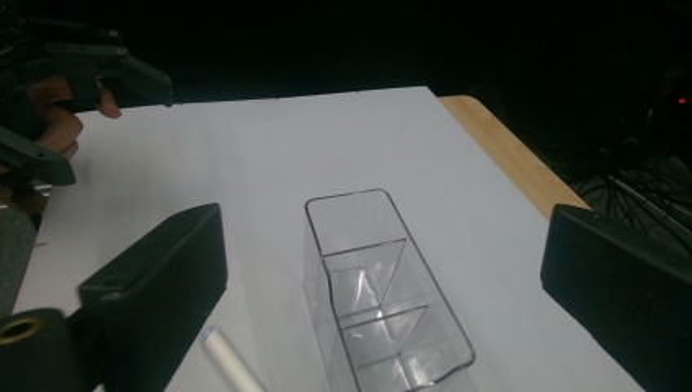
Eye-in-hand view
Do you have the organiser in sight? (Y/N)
Y.
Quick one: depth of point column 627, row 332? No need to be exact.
7 cm.
